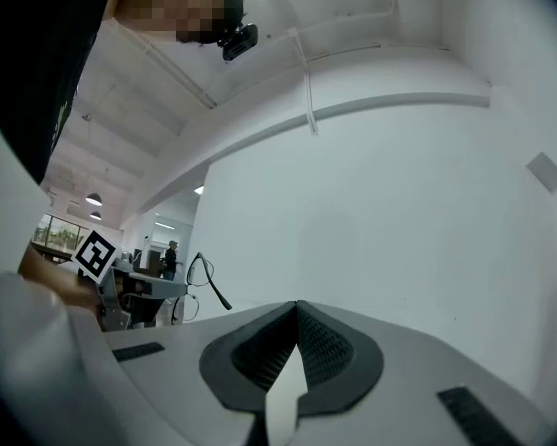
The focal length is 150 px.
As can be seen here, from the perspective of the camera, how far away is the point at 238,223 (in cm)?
91.2

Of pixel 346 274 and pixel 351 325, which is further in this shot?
pixel 346 274

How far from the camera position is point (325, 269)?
57.4cm

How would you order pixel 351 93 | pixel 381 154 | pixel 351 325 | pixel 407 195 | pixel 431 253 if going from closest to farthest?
1. pixel 351 325
2. pixel 431 253
3. pixel 407 195
4. pixel 381 154
5. pixel 351 93

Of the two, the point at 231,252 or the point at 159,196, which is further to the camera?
the point at 159,196

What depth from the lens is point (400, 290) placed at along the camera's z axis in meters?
0.40

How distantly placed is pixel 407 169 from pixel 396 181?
87 millimetres

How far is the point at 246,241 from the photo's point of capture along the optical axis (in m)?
0.84

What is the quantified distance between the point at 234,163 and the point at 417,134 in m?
1.22

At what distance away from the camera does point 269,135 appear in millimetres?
1044

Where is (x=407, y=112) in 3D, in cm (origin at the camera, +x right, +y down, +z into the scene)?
(70.6, -64.2, 55.5)

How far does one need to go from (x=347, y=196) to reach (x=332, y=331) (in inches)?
25.23

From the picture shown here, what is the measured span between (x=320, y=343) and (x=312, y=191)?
2.285ft

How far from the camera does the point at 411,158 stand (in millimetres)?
500

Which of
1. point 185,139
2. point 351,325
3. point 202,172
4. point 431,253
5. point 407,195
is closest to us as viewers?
point 351,325

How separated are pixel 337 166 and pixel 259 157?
565 millimetres

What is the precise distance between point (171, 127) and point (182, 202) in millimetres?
2237

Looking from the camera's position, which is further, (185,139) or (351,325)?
(185,139)

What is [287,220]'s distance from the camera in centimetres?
73.9

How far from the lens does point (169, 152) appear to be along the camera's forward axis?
98.58 inches

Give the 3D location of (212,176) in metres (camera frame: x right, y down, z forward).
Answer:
(-0.591, -0.411, 1.280)

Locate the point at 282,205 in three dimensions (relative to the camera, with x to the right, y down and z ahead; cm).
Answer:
(2.0, -9.1, 78.2)

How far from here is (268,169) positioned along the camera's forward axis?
0.93m
